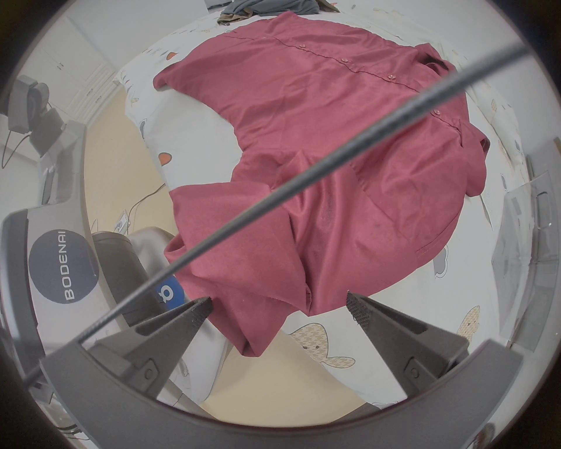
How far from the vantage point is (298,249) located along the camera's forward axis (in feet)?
0.372

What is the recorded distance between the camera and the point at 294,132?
0.445 ft

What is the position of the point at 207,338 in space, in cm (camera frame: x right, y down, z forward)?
(-15.6, 24.2, 26.2)

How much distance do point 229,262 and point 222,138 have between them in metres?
0.152

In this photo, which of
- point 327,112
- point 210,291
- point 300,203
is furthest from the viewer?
point 327,112

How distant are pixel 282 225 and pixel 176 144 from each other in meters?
0.193

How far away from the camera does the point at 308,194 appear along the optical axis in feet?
0.352

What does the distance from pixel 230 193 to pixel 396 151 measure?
163 mm

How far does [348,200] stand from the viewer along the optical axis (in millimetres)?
118

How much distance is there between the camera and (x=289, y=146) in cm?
12.9

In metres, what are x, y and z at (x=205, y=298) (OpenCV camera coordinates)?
(-0.048, 0.047, 0.087)

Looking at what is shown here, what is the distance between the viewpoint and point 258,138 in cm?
14.2

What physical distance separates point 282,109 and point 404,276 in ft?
0.725

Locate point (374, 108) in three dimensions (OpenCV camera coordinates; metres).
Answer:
(0.109, -0.135, 0.130)

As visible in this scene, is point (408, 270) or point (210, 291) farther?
point (408, 270)

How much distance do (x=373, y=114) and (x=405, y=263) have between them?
0.523 ft

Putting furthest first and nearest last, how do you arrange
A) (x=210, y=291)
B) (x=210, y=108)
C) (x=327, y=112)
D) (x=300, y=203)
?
(x=210, y=108)
(x=327, y=112)
(x=300, y=203)
(x=210, y=291)

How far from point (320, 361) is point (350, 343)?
3.7cm

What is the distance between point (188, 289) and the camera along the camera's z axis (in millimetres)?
92

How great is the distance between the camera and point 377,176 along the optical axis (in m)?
0.125

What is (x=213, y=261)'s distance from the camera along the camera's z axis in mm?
80

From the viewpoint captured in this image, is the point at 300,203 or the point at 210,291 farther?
the point at 300,203

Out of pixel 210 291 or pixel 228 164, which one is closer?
pixel 210 291
